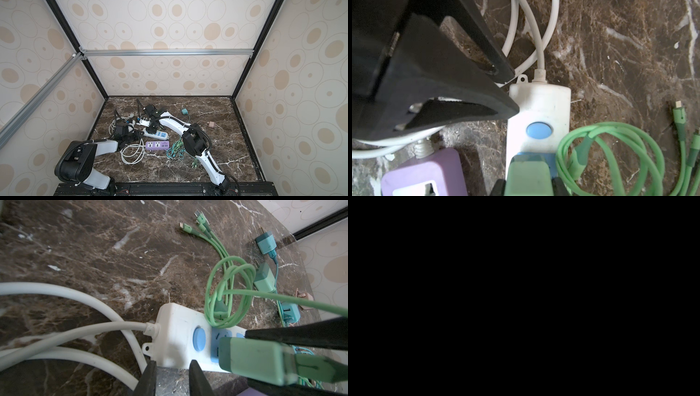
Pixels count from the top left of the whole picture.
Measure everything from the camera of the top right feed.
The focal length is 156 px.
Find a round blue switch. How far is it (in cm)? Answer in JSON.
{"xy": [539, 130], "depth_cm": 12.3}
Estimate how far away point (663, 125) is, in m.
0.161
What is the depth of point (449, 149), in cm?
14.6
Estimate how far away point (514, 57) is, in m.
0.154
